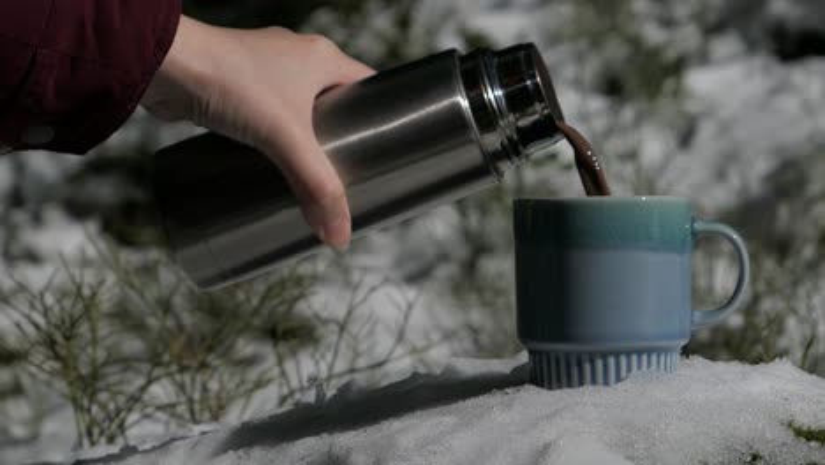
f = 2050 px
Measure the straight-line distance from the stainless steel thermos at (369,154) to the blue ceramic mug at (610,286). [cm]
approx 15.4 cm

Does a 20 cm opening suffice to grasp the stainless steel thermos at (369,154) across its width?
Yes.

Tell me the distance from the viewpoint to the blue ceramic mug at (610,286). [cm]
96.7 cm or so.

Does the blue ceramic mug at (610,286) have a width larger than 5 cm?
Yes.

